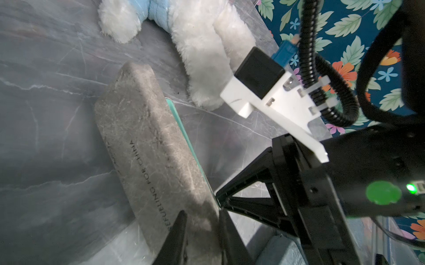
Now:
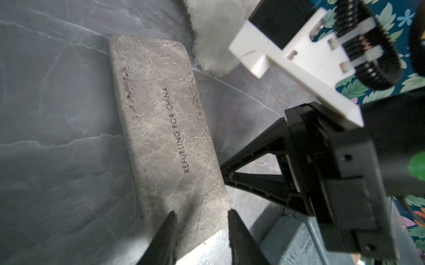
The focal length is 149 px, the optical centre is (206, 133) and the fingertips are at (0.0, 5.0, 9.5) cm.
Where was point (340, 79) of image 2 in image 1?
[310, 119]
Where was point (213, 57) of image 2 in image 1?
[205, 96]
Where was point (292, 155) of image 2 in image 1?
[277, 183]
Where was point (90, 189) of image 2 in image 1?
[101, 219]
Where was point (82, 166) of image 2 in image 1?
[95, 200]
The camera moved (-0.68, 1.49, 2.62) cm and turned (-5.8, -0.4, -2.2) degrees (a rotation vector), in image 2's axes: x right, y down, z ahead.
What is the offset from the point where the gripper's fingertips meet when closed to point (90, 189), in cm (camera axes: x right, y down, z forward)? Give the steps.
In image 1: (101, 219)
Lens distortion: small
Without the rotation = (101, 219) rotated by (5.8, 0.4, 2.2) degrees = (105, 196)
Shift in x = 105 - 90 = 15 px
Pixels from centre = 105 - 206 = -101 px
Depth = (focal length · move right - pixels from centre · move ahead) / shift = (149 · (-0.68) - (-101) · 2.62) / 15 = (-101.32 - (-264.62)) / 15 = 163.3 / 15 = 10.9 cm
Right of the camera ≈ -8.5 cm
Down from the camera ≈ 3.9 cm
From the fingertips = (right, down, depth) - fingertips = (-8.5, 3.9, 10.9) - (0.0, 5.0, 9.5) = (-8.5, -1.1, 1.4) cm
Would the fingertips close on that exact spot? no
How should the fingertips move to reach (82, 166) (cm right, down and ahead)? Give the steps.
In image 1: (95, 200)
Lens distortion: small
Without the rotation = (95, 200) rotated by (5.8, 0.4, 2.2) degrees = (99, 178)
Shift in x = 99 - 82 = 17 px
Pixels from centre = 99 - 206 = -107 px
Depth = (focal length · move right - pixels from centre · move ahead) / shift = (149 · (-0.68) - (-107) · 2.62) / 17 = (-101.32 - (-280.34)) / 17 = 179.02 / 17 = 10.5 cm
Right of the camera = (x - centre x) · depth / focal length = (82 - 206) · 10.5 / 149 = -8.7 cm
Down from the camera = (y - centre y) · depth / focal length = (166 - 133) · 10.5 / 149 = 2.3 cm
From the fingertips = (right, down, depth) - fingertips = (-8.7, 2.3, 10.5) - (0.0, 5.0, 9.5) = (-8.7, -2.7, 1.0) cm
Would the fingertips close on that exact spot? no
